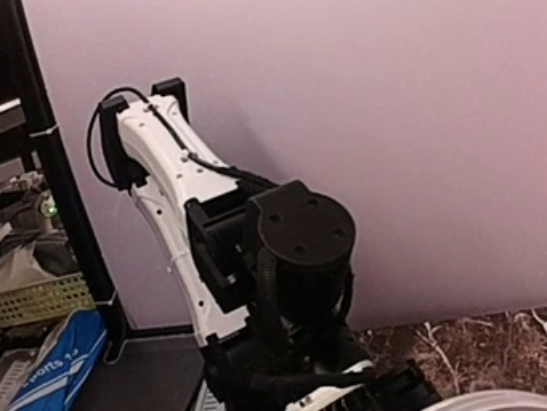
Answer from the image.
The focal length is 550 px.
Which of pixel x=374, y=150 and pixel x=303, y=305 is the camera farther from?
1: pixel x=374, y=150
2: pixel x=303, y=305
1
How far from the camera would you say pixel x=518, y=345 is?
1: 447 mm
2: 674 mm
2
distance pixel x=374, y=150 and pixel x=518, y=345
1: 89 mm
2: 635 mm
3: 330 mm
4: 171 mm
3
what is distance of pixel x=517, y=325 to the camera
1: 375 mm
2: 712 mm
2
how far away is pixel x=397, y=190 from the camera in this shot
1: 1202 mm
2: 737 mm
2
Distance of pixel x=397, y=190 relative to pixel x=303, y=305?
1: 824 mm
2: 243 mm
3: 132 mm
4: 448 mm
4
